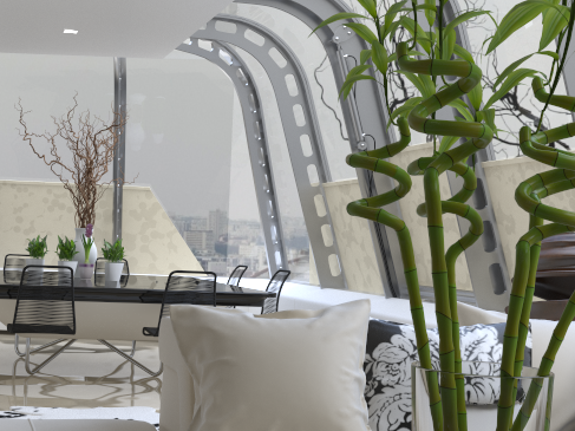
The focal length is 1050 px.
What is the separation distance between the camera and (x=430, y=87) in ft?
5.73

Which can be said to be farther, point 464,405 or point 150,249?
point 150,249

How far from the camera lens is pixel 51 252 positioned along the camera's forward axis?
1182cm

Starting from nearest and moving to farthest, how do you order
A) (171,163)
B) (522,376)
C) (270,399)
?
(522,376) < (270,399) < (171,163)

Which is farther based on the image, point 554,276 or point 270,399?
point 554,276

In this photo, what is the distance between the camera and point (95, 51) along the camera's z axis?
32.5ft

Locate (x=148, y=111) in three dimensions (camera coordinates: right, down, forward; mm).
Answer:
(-1546, -1154, 11543)

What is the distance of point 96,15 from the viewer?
8.34 metres

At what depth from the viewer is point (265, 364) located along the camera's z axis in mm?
2902

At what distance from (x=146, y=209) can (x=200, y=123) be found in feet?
3.76

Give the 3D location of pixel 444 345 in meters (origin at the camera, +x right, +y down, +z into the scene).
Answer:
(0.22, 0.18, 1.50)

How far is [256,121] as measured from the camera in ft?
37.9

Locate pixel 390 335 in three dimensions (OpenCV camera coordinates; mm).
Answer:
(301, 356, 3140)

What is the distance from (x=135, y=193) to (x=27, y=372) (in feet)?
12.7

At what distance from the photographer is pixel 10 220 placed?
38.4 ft

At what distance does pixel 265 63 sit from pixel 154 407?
4182 mm

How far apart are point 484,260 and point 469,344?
419 centimetres

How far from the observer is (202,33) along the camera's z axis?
9.80 meters

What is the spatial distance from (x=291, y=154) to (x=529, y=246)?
861 centimetres

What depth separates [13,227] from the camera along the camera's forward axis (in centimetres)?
1172

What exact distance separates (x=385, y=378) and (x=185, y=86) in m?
8.75

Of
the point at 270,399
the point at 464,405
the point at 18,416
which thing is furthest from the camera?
the point at 18,416

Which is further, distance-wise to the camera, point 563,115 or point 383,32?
point 563,115
